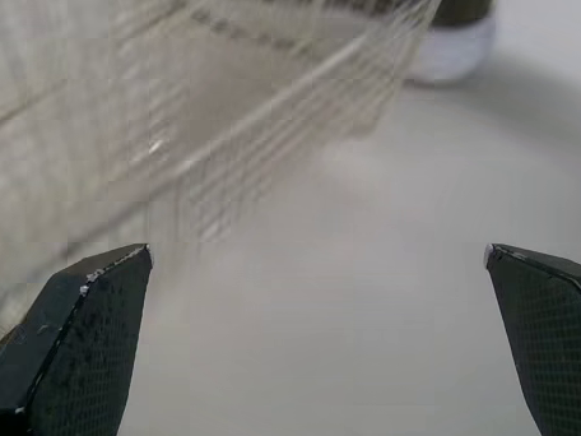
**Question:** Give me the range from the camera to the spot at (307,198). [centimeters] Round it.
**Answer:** 26 centimeters from the camera.

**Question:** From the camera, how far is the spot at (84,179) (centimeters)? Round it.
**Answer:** I'd estimate 25 centimeters.

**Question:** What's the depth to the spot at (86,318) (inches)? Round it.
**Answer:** It's 3 inches away.

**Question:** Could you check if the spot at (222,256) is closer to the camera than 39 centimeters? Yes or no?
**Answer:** yes

